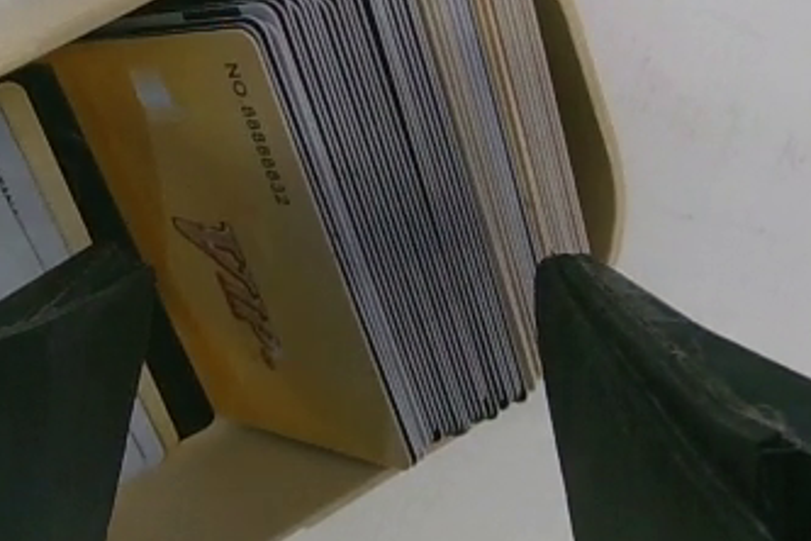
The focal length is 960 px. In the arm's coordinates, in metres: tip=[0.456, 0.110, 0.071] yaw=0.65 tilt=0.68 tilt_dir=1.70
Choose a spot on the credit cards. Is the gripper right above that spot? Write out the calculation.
Credit cards: pixel (361, 198)
Going straight down, the gripper lands at: (338, 258)
Offset right in the image: about 0.002 m
Offset up in the image: about 0.011 m
Image right, in the arm's axes = (cos(yaw), sin(yaw)) = (cos(0.65), sin(0.65)) = (0.796, 0.605)
Image up, in the arm's axes = (-sin(yaw), cos(yaw)) = (-0.605, 0.796)
Move = offset right * image right + offset up * image up = 0.002 * (0.796, 0.605) + 0.011 * (-0.605, 0.796) = (-0.005, 0.010) m
New position = tip + move = (0.456, 0.110) + (-0.005, 0.010) = (0.451, 0.120) m
Length of the move = sqrt((-0.005)^2 + 0.010^2) = 0.011 m
Lined up (within 0.02 m)? 0.011 < 0.02, so yes
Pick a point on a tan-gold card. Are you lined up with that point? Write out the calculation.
Tan-gold card: pixel (239, 257)
Going straight down, the gripper lands at: (338, 258)
Offset right in the image: about -0.012 m
Offset up in the image: about -0.004 m
Image right, in the arm's axes = (cos(yaw), sin(yaw)) = (cos(0.65), sin(0.65)) = (0.796, 0.605)
Image up, in the arm's axes = (-sin(yaw), cos(yaw)) = (-0.605, 0.796)
Move = offset right * image right + offset up * image up = -0.012 * (0.796, 0.605) + (-0.004) * (-0.605, 0.796) = (-0.007, -0.010) m
New position = tip + move = (0.456, 0.110) + (-0.007, -0.010) = (0.449, 0.100) m
Length of the move = sqrt((-0.007)^2 + (-0.010)^2) = 0.012 m
Lined up (within 0.02 m)? 0.012 < 0.02, so yes
